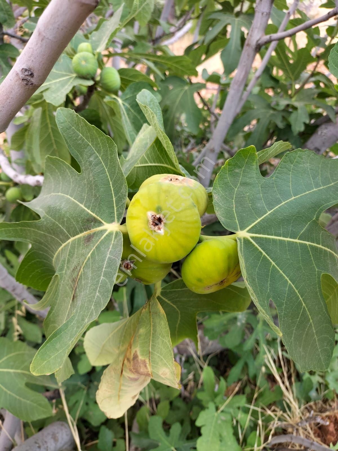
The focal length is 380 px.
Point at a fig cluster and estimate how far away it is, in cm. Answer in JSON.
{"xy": [175, 236], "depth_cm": 22.8}
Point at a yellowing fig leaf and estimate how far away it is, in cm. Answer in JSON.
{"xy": [131, 357], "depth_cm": 28.7}
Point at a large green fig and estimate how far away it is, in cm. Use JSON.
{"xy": [163, 223], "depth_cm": 22.8}
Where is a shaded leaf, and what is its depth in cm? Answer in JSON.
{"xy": [196, 304], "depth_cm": 32.7}
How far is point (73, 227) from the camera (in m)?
0.274
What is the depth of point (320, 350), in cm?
24.8
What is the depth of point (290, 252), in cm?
25.0
